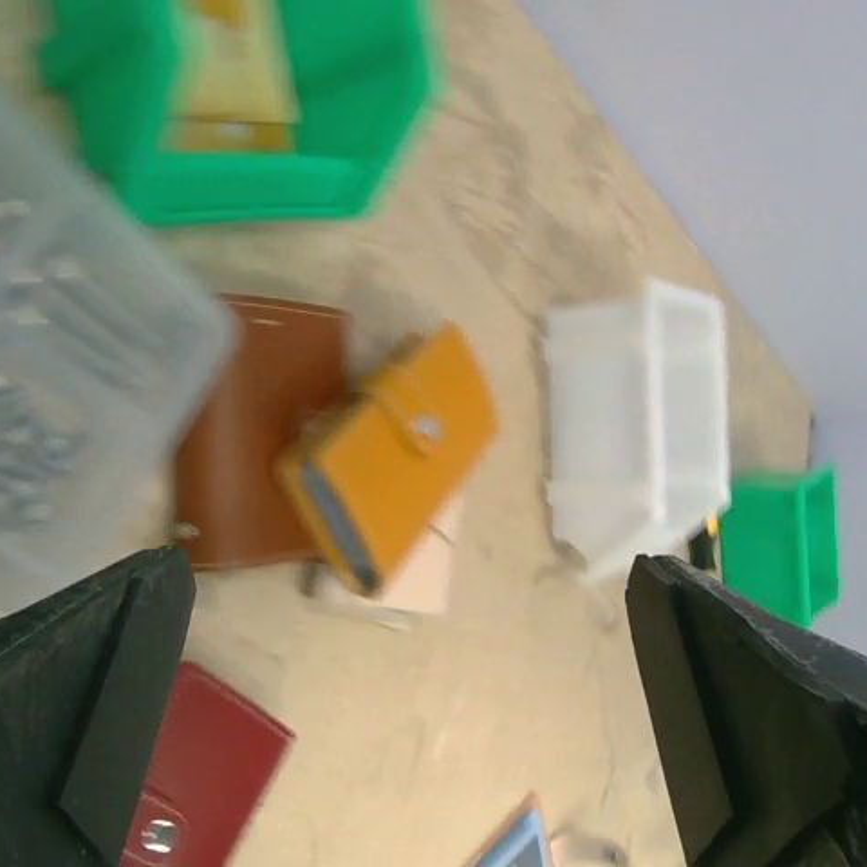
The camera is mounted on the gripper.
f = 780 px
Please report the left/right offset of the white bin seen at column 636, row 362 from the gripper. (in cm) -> 11.8 cm to the right.
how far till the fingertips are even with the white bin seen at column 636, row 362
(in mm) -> Roughly 257 mm.
